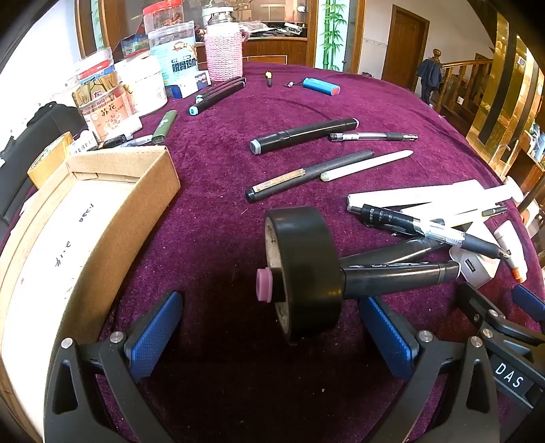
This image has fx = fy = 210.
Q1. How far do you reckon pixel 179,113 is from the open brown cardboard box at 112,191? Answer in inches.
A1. 7.0in

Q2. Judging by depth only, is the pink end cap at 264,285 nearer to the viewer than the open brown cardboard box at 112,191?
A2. yes

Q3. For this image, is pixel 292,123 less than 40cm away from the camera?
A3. yes

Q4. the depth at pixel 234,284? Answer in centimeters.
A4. 11.8cm

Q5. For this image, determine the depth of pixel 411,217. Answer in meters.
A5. 0.124m

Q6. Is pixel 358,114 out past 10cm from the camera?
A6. yes

